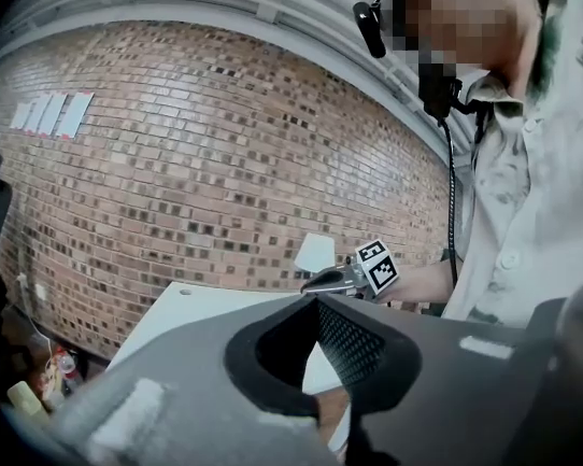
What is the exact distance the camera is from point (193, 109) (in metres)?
0.621

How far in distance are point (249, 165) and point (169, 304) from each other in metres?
0.681

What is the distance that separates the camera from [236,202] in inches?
29.61

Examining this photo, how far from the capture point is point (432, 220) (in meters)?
1.395

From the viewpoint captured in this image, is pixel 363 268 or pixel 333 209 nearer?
pixel 363 268

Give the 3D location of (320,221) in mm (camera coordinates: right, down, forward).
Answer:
(160, -66, 907)

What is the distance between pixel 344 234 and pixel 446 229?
5.828 ft

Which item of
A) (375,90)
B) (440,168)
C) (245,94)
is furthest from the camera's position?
(440,168)

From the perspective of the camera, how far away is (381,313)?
82 millimetres

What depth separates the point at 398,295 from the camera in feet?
0.928

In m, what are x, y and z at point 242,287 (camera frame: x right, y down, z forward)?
(-0.246, 0.276, 0.798)

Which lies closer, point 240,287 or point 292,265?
point 240,287

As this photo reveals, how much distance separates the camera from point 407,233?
1.216m

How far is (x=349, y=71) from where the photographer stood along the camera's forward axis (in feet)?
2.858

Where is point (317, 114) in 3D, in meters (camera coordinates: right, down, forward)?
(0.150, -0.728, 0.842)

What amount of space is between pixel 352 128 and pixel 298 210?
0.709 m

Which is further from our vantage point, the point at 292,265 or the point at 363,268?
the point at 292,265

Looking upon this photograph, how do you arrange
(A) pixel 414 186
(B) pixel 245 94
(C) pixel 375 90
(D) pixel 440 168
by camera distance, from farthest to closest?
(D) pixel 440 168 > (A) pixel 414 186 > (C) pixel 375 90 > (B) pixel 245 94

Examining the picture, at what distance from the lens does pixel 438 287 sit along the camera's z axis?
0.241 metres

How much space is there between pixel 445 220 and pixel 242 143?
236.5 cm

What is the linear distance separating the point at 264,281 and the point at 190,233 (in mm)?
422

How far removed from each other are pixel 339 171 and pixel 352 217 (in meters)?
0.305

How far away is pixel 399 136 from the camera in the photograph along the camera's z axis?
112.0 centimetres
